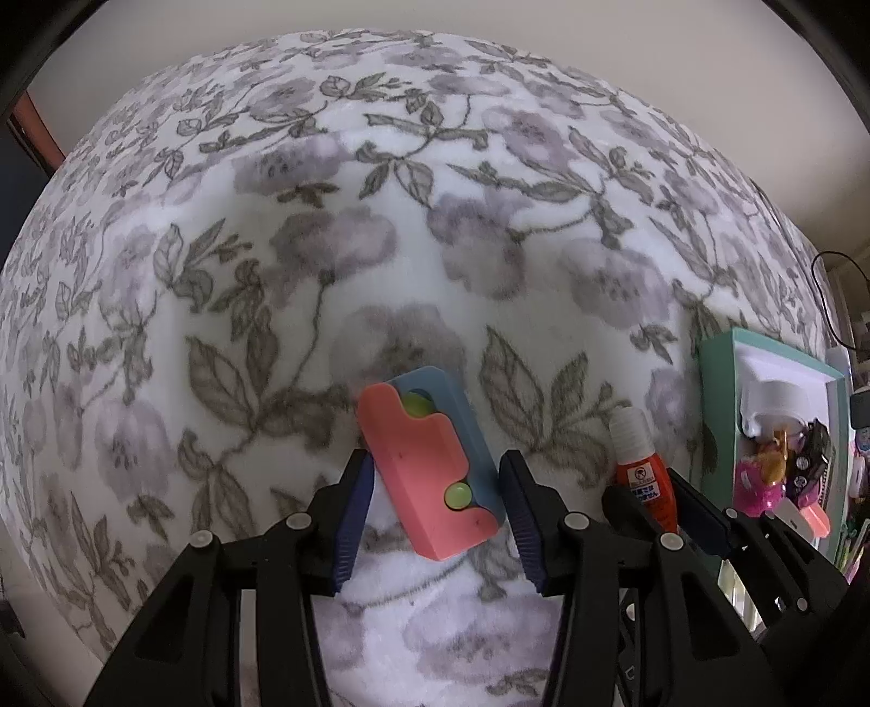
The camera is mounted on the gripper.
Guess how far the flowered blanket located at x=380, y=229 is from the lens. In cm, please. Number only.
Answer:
15.8
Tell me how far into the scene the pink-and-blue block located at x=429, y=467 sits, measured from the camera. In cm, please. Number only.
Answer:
11.4
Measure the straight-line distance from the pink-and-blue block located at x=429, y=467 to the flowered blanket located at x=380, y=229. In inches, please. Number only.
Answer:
4.6
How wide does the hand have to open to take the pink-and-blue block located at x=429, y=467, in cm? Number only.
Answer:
4.0
